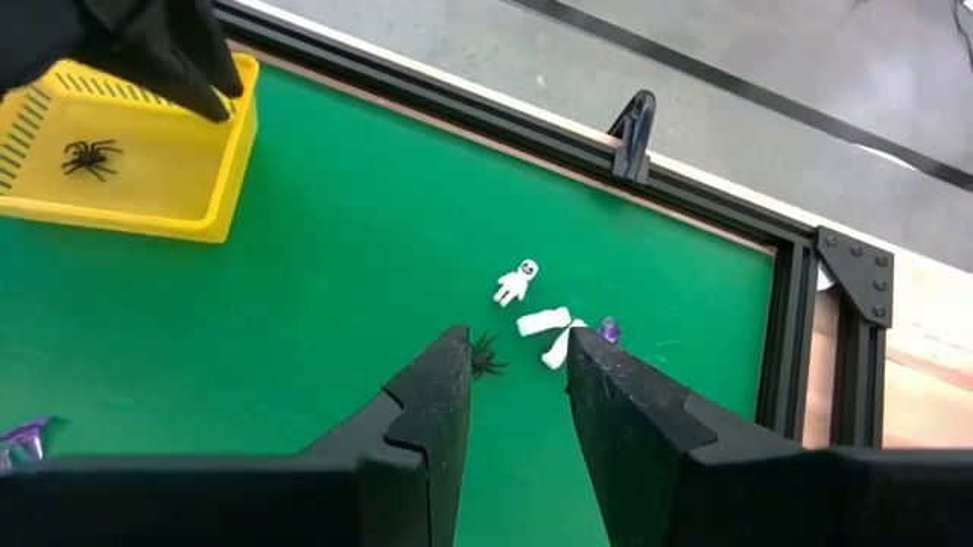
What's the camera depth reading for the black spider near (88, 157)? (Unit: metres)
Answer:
0.311 m
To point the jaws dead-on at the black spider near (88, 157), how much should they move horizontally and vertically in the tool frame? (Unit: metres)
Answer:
Left: 0.262 m, then up: 0.014 m
